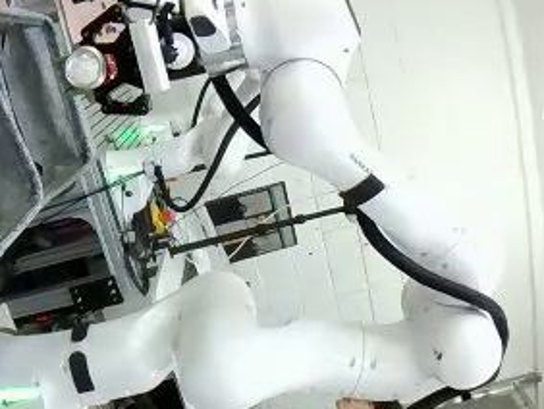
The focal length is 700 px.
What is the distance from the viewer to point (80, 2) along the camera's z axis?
197.2 centimetres

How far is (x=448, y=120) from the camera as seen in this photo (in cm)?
363.7

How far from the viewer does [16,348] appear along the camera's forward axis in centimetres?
90.8

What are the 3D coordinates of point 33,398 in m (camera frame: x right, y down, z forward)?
(-0.316, 0.258, 0.869)

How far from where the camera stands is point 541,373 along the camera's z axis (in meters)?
4.04

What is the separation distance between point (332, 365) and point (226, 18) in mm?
446

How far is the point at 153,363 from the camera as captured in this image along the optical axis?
906 millimetres

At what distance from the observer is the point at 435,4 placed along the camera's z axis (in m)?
3.45

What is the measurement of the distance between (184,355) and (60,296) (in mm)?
1345

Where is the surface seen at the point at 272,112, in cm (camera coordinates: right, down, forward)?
(0.2, -10.1, 76.7)

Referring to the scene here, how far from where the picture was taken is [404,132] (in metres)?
3.67

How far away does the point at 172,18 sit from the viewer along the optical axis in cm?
73.3

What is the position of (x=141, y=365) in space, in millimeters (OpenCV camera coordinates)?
(-172, 214, 901)

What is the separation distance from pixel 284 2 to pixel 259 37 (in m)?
0.05

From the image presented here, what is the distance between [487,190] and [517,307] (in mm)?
766

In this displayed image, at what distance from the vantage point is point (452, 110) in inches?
142.59
